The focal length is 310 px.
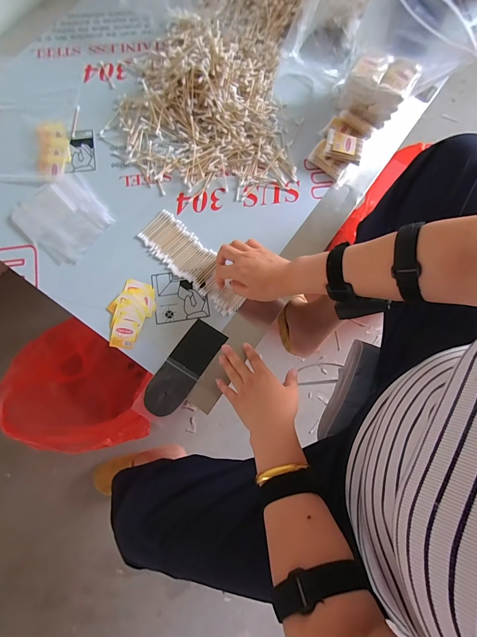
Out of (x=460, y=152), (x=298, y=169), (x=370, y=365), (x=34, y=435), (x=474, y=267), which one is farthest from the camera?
(x=34, y=435)

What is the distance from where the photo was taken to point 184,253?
0.56 meters

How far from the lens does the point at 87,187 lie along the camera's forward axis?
583 millimetres

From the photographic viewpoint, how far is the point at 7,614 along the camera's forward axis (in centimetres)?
80.3

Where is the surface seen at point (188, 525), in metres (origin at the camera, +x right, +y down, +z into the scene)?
(-0.065, 0.269, 0.404)

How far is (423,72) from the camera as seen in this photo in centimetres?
52.5

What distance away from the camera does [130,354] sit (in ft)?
1.71

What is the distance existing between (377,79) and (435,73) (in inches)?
3.56

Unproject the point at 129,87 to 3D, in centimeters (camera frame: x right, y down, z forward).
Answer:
(-22.4, -47.3, 64.6)

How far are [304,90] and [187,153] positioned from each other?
0.31 m

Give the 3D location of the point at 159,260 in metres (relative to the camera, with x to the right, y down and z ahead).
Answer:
(-0.140, -0.104, 0.559)

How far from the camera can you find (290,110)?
63.7 cm

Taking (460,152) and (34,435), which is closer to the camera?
(460,152)

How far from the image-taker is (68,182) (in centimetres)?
58.0

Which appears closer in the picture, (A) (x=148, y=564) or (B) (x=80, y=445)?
(A) (x=148, y=564)

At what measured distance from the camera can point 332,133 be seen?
592 mm

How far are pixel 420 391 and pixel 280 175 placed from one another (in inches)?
18.62

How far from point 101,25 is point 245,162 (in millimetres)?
455

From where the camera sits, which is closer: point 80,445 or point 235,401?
point 235,401

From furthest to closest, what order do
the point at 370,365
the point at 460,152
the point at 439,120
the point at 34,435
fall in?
the point at 439,120, the point at 34,435, the point at 370,365, the point at 460,152

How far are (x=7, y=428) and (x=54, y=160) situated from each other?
544 mm

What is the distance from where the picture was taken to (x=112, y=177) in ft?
1.95

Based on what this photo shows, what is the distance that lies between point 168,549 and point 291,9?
3.305 ft
